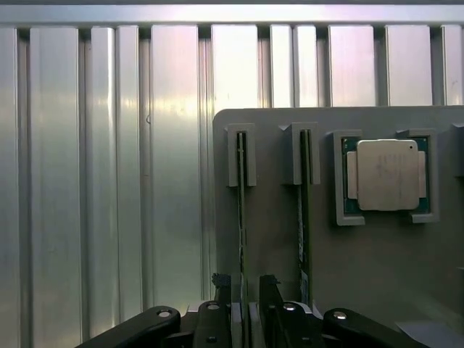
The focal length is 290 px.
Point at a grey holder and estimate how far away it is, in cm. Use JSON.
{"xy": [276, 247], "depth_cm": 18.1}
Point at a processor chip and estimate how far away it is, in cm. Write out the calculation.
Location: (384, 174)
Edge pixels: (343, 176), (425, 174)
Span in the image = √((425 - 343)² + (176 - 174)²) = 82 px
Real span ≈ 5.1 cm
Distance = focal length · real span / span in the image = 290 · 5.1 / 82 = 18.0 cm
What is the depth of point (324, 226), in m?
0.18
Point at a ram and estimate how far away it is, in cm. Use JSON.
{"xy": [241, 217], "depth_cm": 16.7}
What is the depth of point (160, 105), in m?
0.19
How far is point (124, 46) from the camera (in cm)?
18.9
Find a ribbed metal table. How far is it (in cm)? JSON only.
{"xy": [109, 181], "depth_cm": 18.7}
